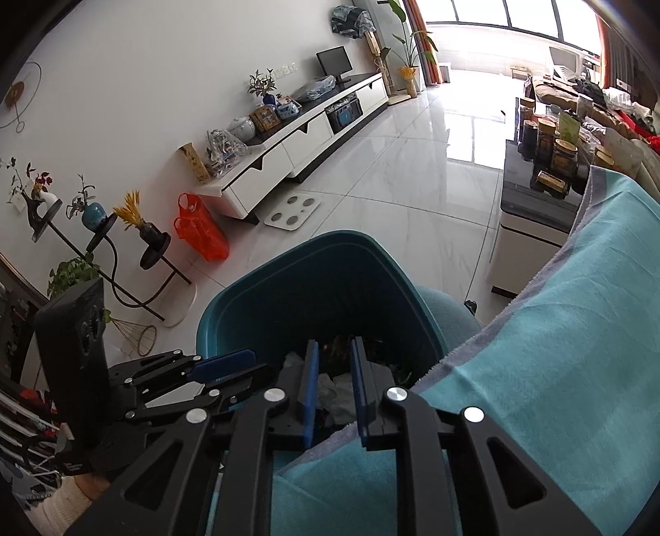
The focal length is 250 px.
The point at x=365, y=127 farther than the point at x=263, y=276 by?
Just about 1.6 m.

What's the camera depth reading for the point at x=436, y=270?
Close to 0.9 m.

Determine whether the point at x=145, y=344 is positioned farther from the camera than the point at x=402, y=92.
No.

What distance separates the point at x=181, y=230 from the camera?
That's 1.2 m.

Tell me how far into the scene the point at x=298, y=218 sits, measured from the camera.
Maybe 1.4 m.

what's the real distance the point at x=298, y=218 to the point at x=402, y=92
That's roughly 2.2 m.

